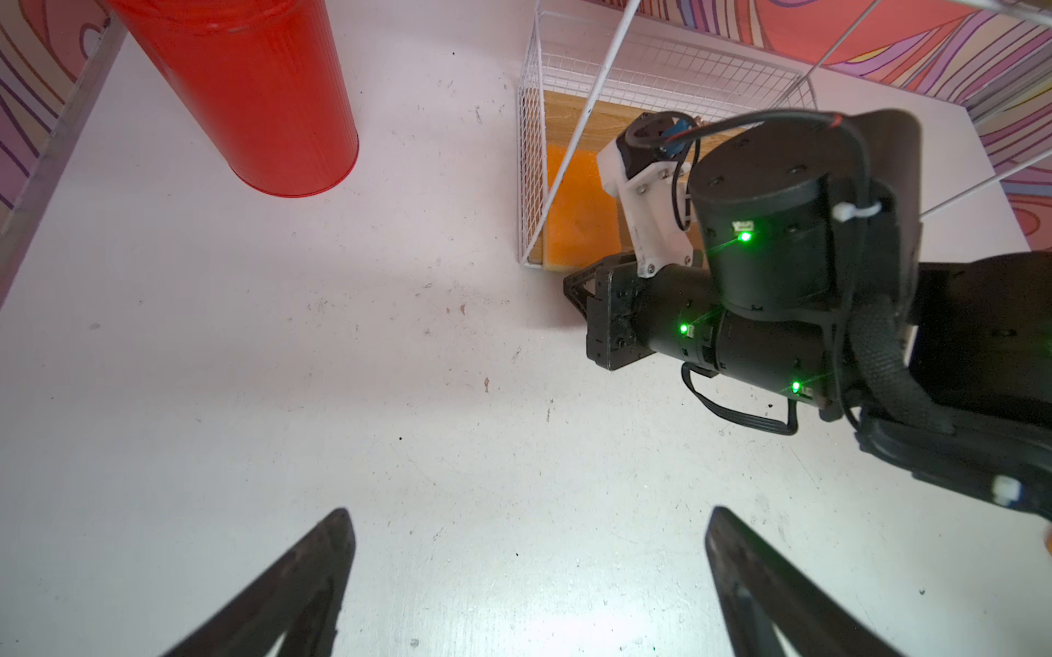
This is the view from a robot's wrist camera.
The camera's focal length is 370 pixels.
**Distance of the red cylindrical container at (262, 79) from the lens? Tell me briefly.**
The z-distance from the camera to the red cylindrical container at (262, 79) is 21.9 cm.

